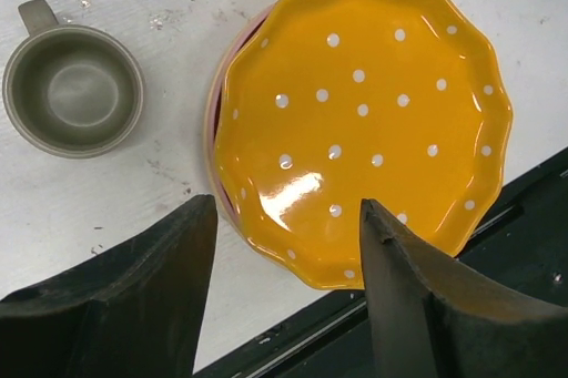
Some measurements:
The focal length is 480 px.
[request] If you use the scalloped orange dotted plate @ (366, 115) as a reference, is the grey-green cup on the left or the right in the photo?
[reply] left
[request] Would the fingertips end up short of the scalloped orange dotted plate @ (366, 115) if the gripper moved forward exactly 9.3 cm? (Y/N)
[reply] Y
